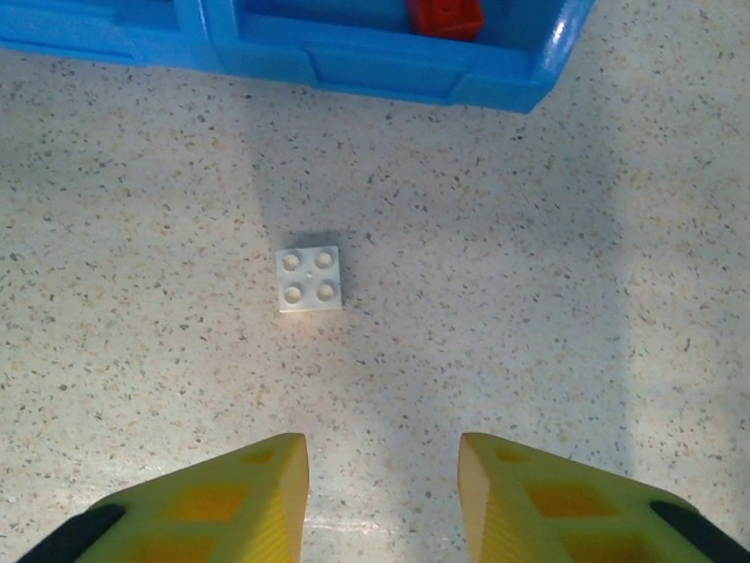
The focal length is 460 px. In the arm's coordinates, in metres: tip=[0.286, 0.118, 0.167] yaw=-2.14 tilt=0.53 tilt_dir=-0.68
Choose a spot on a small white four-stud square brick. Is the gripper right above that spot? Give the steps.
Small white four-stud square brick: pixel (309, 280)
Spot straight below the gripper: (364, 369)
Gap right in the picture ≈ -0.027 m
Gap up in the picture ≈ 0.047 m
Picture right, in the arm's axes = (cos(yaw), sin(yaw)) = (cos(-2.14), sin(-2.14)) = (-0.539, -0.842)
Picture up, in the arm's axes = (-sin(yaw), cos(yaw)) = (0.842, -0.539)
Move = gap right * picture right + gap up * picture up = -0.027 * (-0.539, -0.842) + 0.047 * (0.842, -0.539) = (0.054, -0.003) m
Goal = tip + move = (0.286, 0.118) + (0.054, -0.003) = (0.340, 0.115) m
Distance to move = sqrt(0.054^2 + (-0.003)^2) = 0.054 m
Lined up (within 0.02 m)? 0.054 >= 0.02, so no
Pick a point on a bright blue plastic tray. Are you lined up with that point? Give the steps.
Bright blue plastic tray: pixel (352, 65)
Spot straight below the gripper: (364, 369)
Gap right in the picture ≈ -0.005 m
Gap up in the picture ≈ 0.142 m
Picture right, in the arm's axes = (cos(yaw), sin(yaw)) = (cos(-2.14), sin(-2.14)) = (-0.539, -0.842)
Picture up, in the arm's axes = (-sin(yaw), cos(yaw)) = (0.842, -0.539)
Move = gap right * picture right + gap up * picture up = -0.005 * (-0.539, -0.842) + 0.142 * (0.842, -0.539) = (0.122, -0.072) m
Goal = tip + move = (0.286, 0.118) + (0.122, -0.072) = (0.408, 0.046) m
Distance to move = sqrt(0.122^2 + (-0.072)^2) = 0.142 m
Lined up (within 0.02 m)? 0.142 >= 0.02, so no
